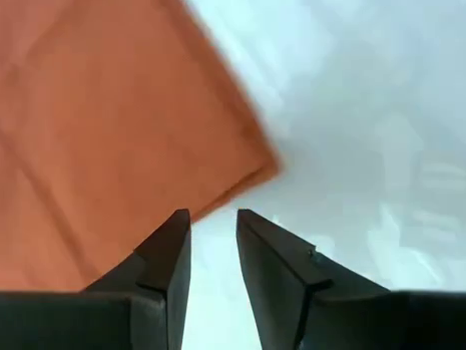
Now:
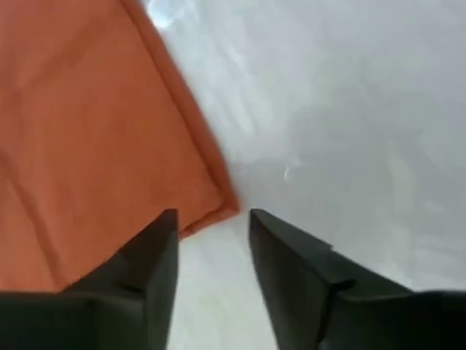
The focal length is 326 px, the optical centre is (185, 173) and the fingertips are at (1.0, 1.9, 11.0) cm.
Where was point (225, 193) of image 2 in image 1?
[263, 155]
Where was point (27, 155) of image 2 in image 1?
[35, 137]
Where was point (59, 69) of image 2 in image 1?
[62, 34]
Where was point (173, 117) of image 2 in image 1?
[198, 76]
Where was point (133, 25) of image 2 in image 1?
out of view
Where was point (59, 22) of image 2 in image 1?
out of view
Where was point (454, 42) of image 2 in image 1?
out of view
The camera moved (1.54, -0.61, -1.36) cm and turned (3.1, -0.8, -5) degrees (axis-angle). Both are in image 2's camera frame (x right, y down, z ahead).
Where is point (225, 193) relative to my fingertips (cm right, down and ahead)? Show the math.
Match in image 1: (263, 155)
Lens distortion: small
Corrected for the turn = (263, 155) rotated by (-3.1, 0.8, 5) degrees = (268, 180)
Disparity in x = 268 - 225 = 43 px
Pixels from centre = 268 - 185 = 83 px
Depth = (focal length * move right - pixels from centre * move ahead) / disparity = (326 * 1.54 - 83 * (-1.36)) / 43 = (502.04 - (-112.88)) / 43 = 614.92 / 43 = 14.3 cm
Right of the camera = (x - centre x) * depth / focal length = (225 - 185) * 14.3 / 326 = 1.8 cm
Down from the camera = (y - centre y) * depth / focal length = (193 - 173) * 14.3 / 326 = 0.9 cm
From the fingertips = (right, down, depth) - fingertips = (1.8, 0.9, 14.3) - (1.0, 1.9, 11.0) = (0.8, -1.0, 3.3) cm
Is that point where the fingertips would close? no
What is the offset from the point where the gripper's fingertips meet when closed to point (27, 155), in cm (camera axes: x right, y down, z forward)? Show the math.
Match in image 1: (35, 137)
Lens distortion: small
Corrected for the turn = (35, 137) rotated by (-3.1, 0.8, 5) degrees = (44, 142)
Disparity in x = 44 - 27 = 17 px
Pixels from centre = 44 - 185 = -141 px
Depth = (focal length * move right - pixels from centre * move ahead) / disparity = (326 * 1.54 - (-141) * (-1.36)) / 17 = (502.04 - 191.76) / 17 = 310.28 / 17 = 18.3 cm
Right of the camera = (x - centre x) * depth / focal length = (27 - 185) * 18.3 / 326 = -8.9 cm
Down from the camera = (y - centre y) * depth / focal length = (155 - 173) * 18.3 / 326 = -1.0 cm
From the fingertips = (right, down, depth) - fingertips = (-8.9, -1.0, 18.3) - (1.0, 1.9, 11.0) = (-9.9, -2.9, 7.3) cm
Is that point where the fingertips would close? no
